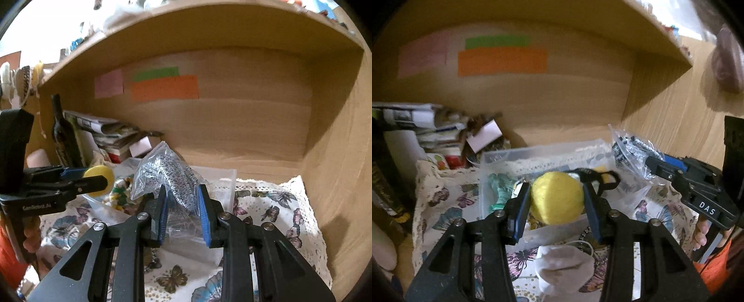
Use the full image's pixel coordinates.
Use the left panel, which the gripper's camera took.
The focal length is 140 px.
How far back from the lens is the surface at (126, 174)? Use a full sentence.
The surface at (126, 174) has a depth from the camera of 330mm.
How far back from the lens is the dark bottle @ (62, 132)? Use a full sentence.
The dark bottle @ (62, 132) has a depth from the camera of 284mm.
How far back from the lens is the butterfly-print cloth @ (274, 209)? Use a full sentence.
The butterfly-print cloth @ (274, 209) has a depth from the camera of 233mm.
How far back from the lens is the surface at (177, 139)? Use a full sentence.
The surface at (177, 139) has a depth from the camera of 420mm.
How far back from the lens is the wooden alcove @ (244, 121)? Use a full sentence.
The wooden alcove @ (244, 121) has a depth from the camera of 336mm.
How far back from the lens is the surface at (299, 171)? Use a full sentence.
The surface at (299, 171) has a depth from the camera of 317mm.
